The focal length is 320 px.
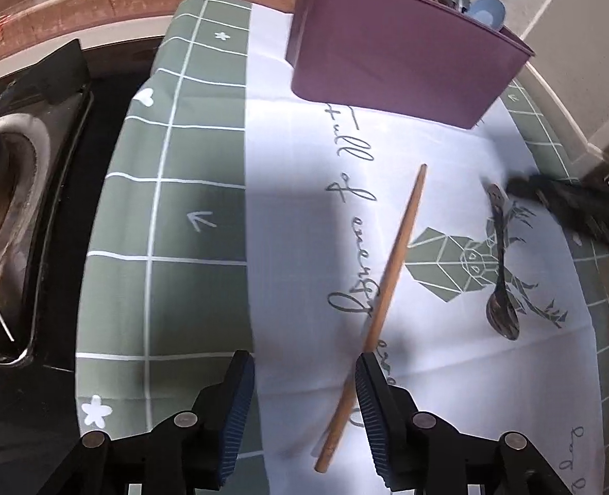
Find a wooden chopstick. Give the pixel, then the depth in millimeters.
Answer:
[382,304], 166 millimeters

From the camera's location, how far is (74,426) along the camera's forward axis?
0.328 ft

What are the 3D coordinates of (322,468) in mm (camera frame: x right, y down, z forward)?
(9, 101, 120)

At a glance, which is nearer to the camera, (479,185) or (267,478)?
(267,478)

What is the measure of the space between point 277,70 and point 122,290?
0.671 feet

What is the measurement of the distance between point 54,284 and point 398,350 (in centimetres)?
18.5

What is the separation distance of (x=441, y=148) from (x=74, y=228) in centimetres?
26.7

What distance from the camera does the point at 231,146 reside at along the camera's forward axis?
7.41 inches

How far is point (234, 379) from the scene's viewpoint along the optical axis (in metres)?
0.09

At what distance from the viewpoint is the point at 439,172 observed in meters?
0.22

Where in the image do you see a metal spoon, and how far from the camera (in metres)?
[502, 283], 0.192 metres

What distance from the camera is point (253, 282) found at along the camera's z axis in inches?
6.12

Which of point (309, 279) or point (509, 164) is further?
point (509, 164)

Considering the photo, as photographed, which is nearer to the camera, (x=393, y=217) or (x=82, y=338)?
(x=82, y=338)

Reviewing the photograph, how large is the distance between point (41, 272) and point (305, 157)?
17.2 centimetres

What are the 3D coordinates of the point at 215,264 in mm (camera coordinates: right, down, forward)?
(-44, 8, 152)

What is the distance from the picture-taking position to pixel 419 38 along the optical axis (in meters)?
0.17

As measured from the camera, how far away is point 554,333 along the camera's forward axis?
0.18 meters

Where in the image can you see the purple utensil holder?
(400, 56)

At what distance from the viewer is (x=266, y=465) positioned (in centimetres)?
11.5
